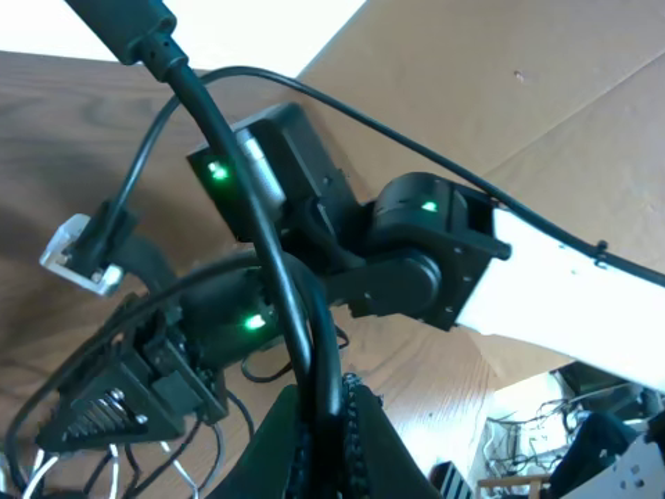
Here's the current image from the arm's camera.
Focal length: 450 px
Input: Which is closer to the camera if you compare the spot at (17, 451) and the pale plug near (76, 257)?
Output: the pale plug near (76, 257)
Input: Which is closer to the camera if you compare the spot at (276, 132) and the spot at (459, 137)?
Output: the spot at (276, 132)
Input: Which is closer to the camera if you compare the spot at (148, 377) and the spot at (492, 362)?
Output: the spot at (148, 377)
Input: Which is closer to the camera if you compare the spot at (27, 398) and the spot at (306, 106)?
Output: the spot at (27, 398)
